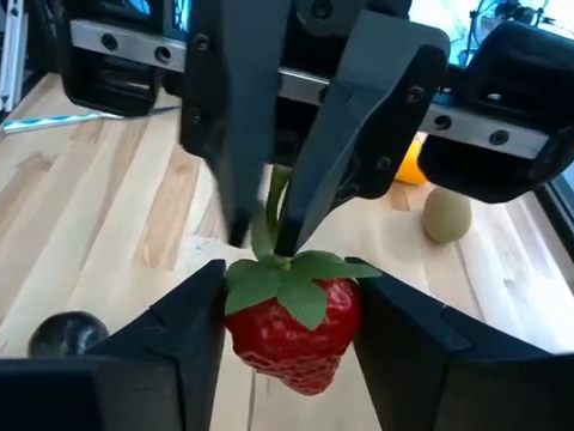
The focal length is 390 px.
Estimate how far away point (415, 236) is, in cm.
45.0
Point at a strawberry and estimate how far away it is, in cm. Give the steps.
Position in the image: (293, 326)
Opposite edges: (240, 261), (359, 317)
Span in pixels = sqrt((359 - 240)^2 + (317 - 261)^2) = 132 px
Physical span: about 3.2 cm
Distance = focal length * physical span / span in pixels = 390 * 3.2 / 132 = 9.5 cm
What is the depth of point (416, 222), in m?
0.466
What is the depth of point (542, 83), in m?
0.123
